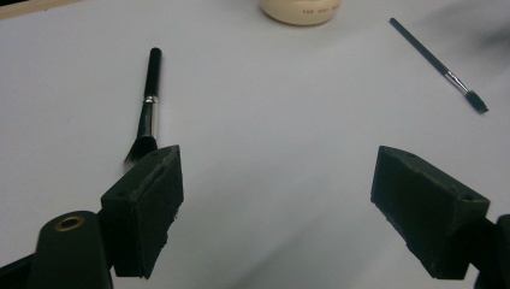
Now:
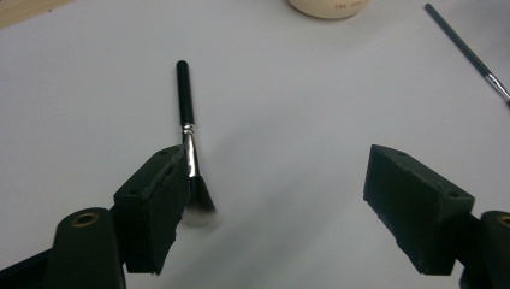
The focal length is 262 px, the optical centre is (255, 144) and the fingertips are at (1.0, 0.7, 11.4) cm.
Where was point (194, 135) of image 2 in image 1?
[155, 106]
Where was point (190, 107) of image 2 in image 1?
[156, 84]
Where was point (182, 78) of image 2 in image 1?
[153, 61]
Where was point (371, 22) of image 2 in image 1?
[339, 29]
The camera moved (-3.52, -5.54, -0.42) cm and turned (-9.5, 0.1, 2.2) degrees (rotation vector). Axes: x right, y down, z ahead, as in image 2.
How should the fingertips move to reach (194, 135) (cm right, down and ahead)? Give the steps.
In image 1: (155, 106)
Lens distortion: small
Without the rotation = (155, 106) rotated by (9.5, -0.1, -2.2) degrees = (148, 64)
Parallax in y = 64 − 135 = -71 px
Pixels from centre = 64 − 144 = -80 px
Depth = (focal length × move down − pixels from centre × move ahead) ÷ parallax = (262 × (-5.54) − (-80) × (-0.42)) ÷ (-71) = (-1451.48 − 33.6) ÷ (-71) = -1485.08 ÷ (-71) = 20.9 cm
Right of the camera = (x − centre x) × depth ÷ focal length = (194 − 255) × 20.9 ÷ 262 = -4.9 cm
Down from the camera = (y − centre y) × depth ÷ focal length = (135 − 144) × 20.9 ÷ 262 = -0.7 cm
Offset = (right, down, depth) − fingertips = (-4.9, -0.7, 20.9) − (1.0, 0.7, 11.4) = (-5.9, -1.4, 9.5) cm
Would closing now pinch that exact spot? no
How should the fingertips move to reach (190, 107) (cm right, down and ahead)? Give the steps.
In image 1: (156, 84)
Lens distortion: small
Without the rotation = (156, 84) rotated by (9.5, -0.1, -2.2) degrees = (147, 40)
Parallax in y = 40 − 107 = -67 px
Pixels from centre = 40 − 144 = -104 px
Depth = (focal length × move down − pixels from centre × move ahead) ÷ parallax = (262 × (-5.54) − (-104) × (-0.42)) ÷ (-67) = (-1451.48 − 43.68) ÷ (-67) = -1495.16 ÷ (-67) = 22.3 cm
Right of the camera = (x − centre x) × depth ÷ focal length = (190 − 255) × 22.3 ÷ 262 = -5.5 cm
Down from the camera = (y − centre y) × depth ÷ focal length = (107 − 144) × 22.3 ÷ 262 = -3.1 cm
Offset = (right, down, depth) − fingertips = (-5.5, -3.1, 22.3) − (1.0, 0.7, 11.4) = (-6.5, -3.8, 10.9) cm
Would closing now pinch that exact spot? no
